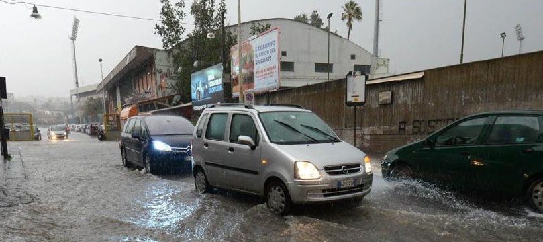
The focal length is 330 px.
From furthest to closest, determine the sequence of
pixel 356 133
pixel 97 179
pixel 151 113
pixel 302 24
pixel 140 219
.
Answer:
pixel 302 24
pixel 151 113
pixel 356 133
pixel 97 179
pixel 140 219

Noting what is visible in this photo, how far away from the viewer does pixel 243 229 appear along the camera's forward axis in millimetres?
4595

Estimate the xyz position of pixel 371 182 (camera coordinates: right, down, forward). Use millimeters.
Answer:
(1568, 974, 5268)

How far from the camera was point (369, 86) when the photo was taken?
11865 millimetres

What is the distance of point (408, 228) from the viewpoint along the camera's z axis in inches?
179

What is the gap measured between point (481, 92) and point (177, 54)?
2909cm

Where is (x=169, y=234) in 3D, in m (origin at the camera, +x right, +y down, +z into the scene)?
(-1.38, 1.54, 4.53)

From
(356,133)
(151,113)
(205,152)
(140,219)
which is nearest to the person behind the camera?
(140,219)

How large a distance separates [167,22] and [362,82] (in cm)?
2722

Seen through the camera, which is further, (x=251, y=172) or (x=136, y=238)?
(x=251, y=172)

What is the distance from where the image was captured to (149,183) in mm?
8060

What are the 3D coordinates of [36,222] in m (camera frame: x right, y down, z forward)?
(-3.66, 1.58, 5.18)

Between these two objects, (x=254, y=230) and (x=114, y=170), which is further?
(x=114, y=170)

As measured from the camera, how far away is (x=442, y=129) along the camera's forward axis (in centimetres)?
605

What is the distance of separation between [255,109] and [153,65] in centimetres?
3292

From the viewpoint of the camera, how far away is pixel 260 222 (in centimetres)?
479

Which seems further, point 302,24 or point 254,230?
point 302,24

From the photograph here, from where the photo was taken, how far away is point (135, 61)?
37.9 m

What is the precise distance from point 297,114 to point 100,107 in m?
84.5

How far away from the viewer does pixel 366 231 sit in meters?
4.44

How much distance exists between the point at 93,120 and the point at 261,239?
3329 inches

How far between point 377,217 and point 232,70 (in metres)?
18.0

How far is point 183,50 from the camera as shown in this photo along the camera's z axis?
32665mm
